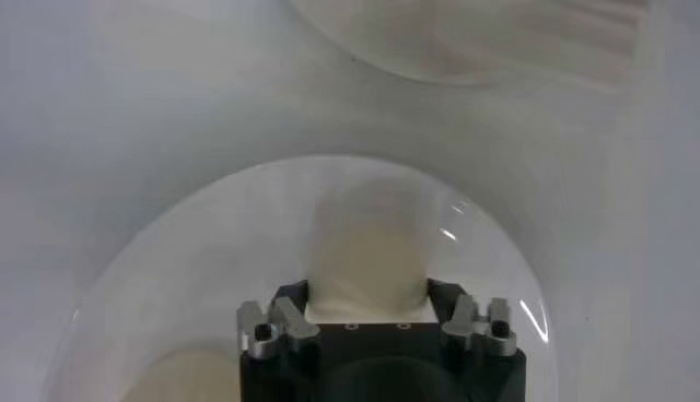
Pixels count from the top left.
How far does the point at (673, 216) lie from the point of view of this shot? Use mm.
~308 mm
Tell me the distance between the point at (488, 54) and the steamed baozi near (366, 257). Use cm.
~17.2 cm
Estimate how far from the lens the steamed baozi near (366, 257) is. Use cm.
~24.5 cm
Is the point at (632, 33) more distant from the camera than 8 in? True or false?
True
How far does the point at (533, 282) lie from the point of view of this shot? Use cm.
~25.5 cm
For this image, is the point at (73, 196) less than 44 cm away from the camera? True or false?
True
